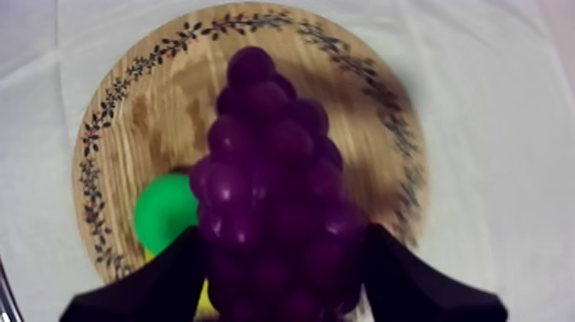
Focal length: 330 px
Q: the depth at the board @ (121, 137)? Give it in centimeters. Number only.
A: 25.4
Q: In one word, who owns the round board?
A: Unknown
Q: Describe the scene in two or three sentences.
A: A dark gripper holds a bunch of purple toy-like grapes close to the camera, above a round board with a leafy pattern around its rim. A green rounded object and part of something yellow are on the board beneath the grapes. The board rests on a white cloth.
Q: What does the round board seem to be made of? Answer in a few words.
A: It looks like wood.
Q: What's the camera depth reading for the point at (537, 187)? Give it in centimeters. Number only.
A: 27.6
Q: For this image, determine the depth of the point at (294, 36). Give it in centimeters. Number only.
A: 26.2
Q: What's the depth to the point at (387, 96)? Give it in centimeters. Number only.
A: 26.0
